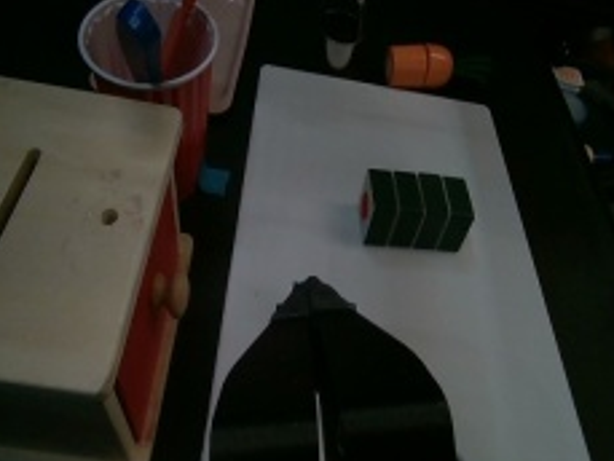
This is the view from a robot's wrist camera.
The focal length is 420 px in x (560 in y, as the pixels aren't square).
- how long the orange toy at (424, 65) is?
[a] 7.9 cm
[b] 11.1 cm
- [a] 7.9 cm
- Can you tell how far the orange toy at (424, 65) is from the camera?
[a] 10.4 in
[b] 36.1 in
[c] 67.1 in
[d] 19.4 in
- [d] 19.4 in
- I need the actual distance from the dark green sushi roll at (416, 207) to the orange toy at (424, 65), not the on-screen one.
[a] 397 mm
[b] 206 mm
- [b] 206 mm
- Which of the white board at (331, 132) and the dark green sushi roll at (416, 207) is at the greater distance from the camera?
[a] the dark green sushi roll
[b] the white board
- [b] the white board
